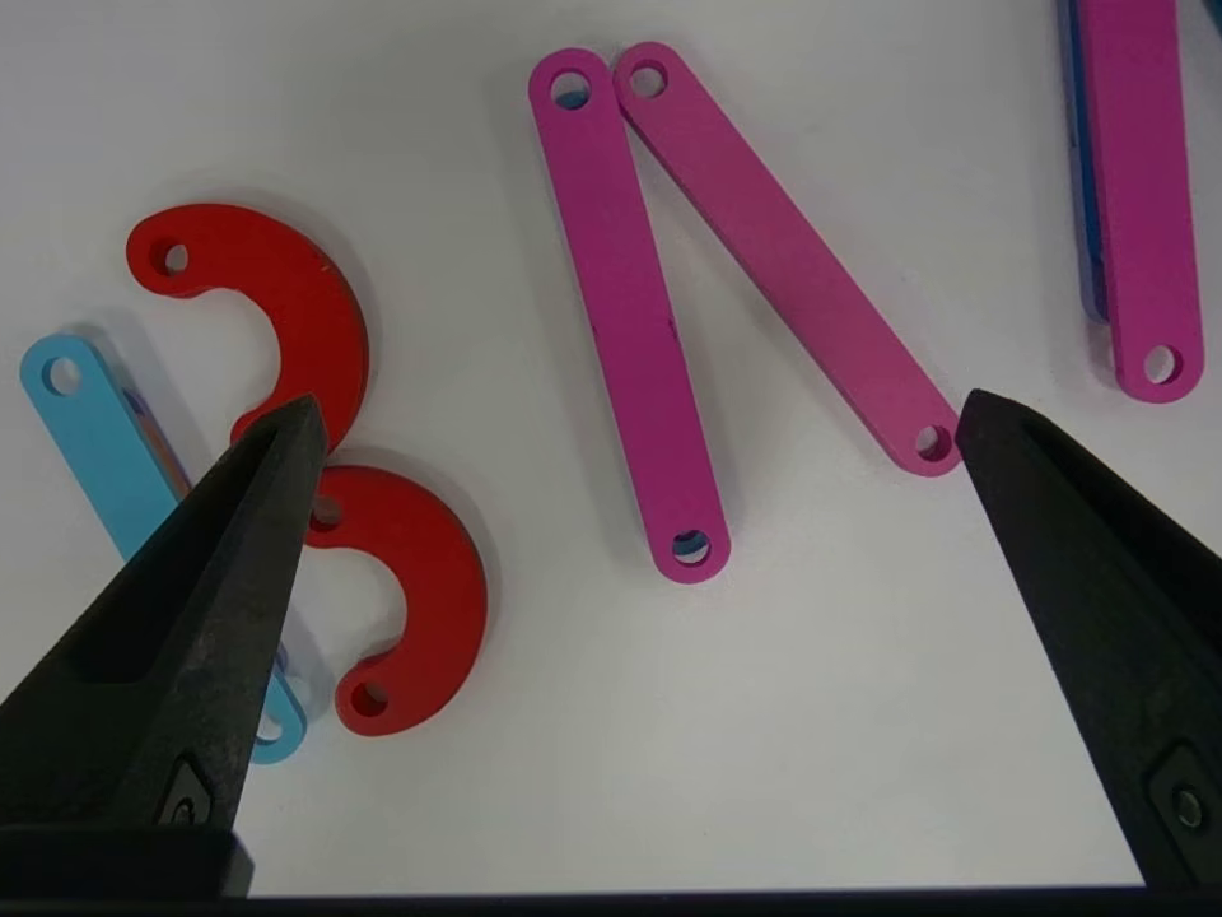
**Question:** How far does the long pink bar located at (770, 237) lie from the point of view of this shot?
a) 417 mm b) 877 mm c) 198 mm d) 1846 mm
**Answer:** c

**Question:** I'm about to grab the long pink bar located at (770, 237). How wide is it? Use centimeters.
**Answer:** 1.9 cm

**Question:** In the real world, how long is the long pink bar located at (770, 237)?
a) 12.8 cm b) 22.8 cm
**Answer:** a

